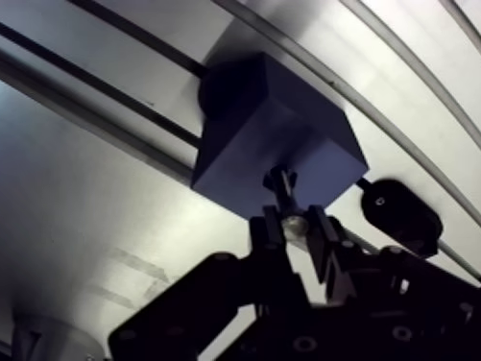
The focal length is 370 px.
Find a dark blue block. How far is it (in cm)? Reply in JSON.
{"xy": [276, 126], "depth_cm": 18.6}
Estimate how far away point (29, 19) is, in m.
0.216
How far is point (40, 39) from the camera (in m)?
0.226
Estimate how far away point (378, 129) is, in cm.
26.0
